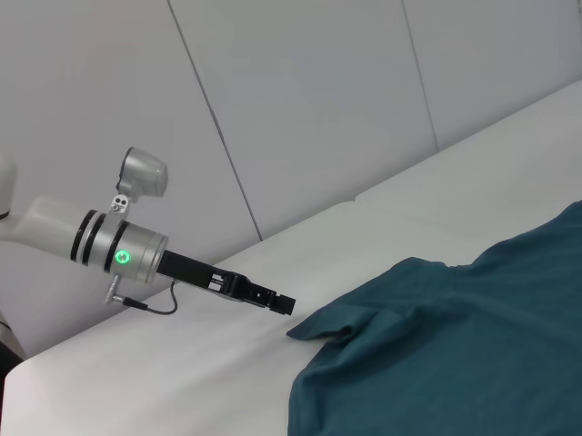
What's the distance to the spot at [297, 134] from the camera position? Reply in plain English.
The depth of the spot at [297, 134] is 37.3 in.
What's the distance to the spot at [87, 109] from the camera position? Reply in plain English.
The depth of the spot at [87, 109] is 31.7 in.
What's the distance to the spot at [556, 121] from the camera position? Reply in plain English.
The depth of the spot at [556, 121] is 39.1 in.
